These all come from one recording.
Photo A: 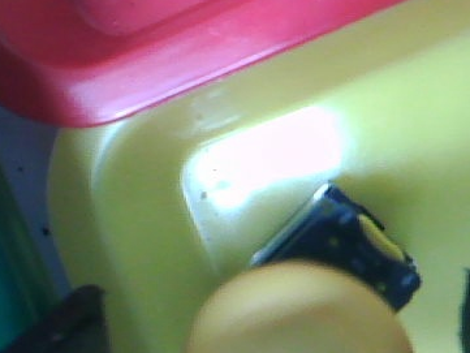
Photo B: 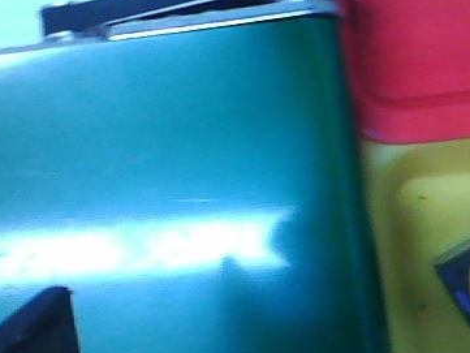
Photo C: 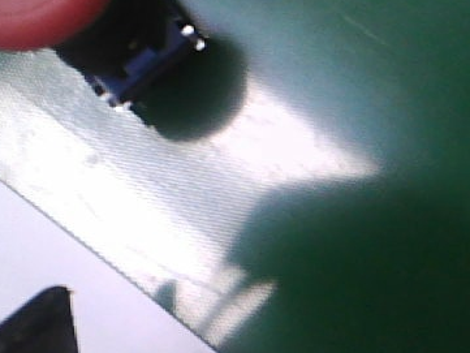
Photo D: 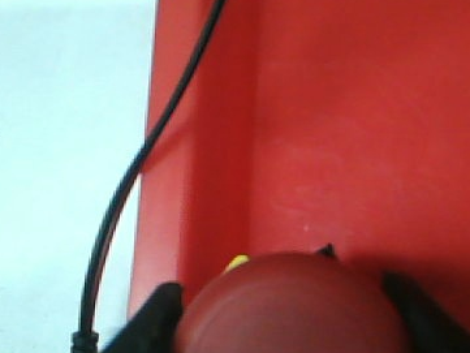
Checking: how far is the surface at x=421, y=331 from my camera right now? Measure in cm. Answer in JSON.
{"value_cm": 9.4}
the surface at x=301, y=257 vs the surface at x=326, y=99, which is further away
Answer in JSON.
{"value": "surface at x=326, y=99"}
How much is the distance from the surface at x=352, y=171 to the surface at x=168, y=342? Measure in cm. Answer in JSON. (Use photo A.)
{"value_cm": 6.5}
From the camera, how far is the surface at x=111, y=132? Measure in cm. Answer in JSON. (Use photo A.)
{"value_cm": 15.7}
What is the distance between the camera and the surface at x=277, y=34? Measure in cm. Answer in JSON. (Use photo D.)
{"value_cm": 19.9}
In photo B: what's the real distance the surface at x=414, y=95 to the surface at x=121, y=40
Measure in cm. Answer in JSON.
{"value_cm": 12.3}
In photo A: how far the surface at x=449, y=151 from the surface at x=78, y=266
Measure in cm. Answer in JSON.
{"value_cm": 9.9}
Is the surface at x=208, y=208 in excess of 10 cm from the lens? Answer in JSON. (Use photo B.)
{"value": true}
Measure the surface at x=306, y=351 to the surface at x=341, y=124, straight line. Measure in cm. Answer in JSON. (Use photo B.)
{"value_cm": 7.3}
